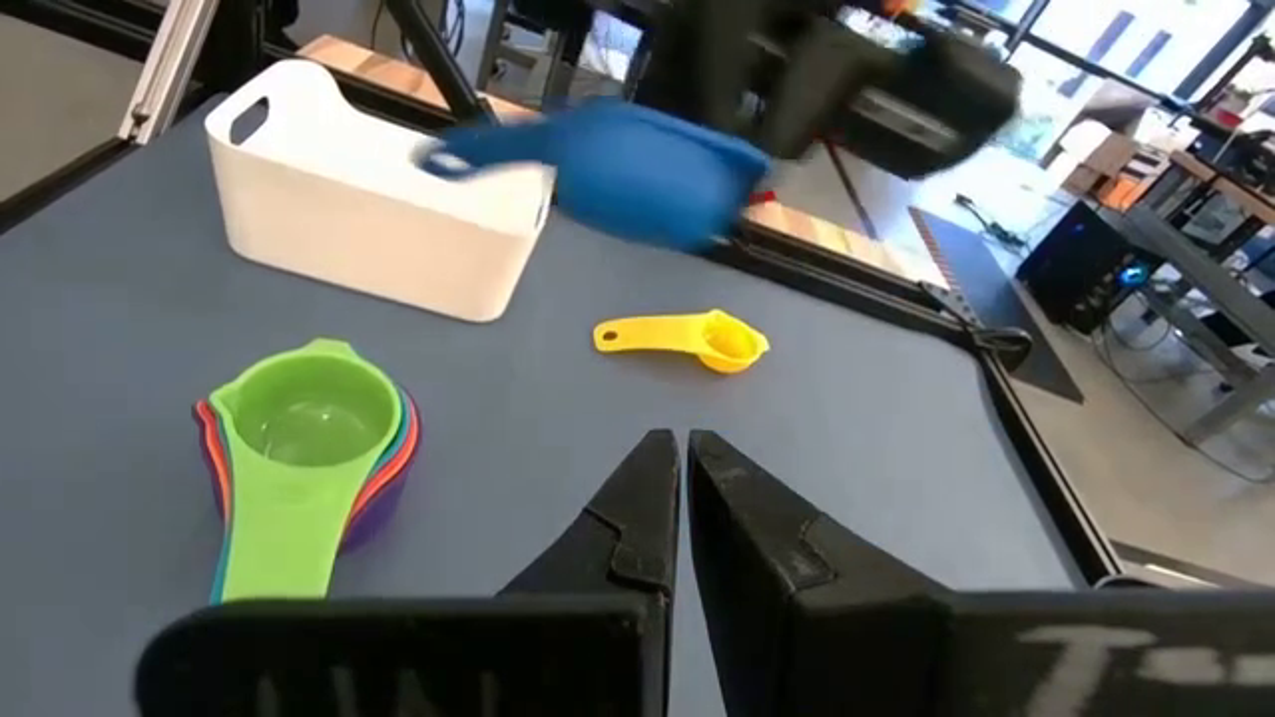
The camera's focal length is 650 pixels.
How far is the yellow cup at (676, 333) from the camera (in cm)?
48.3
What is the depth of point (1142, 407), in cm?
287.0
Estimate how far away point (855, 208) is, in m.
3.39
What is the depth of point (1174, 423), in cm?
284.5
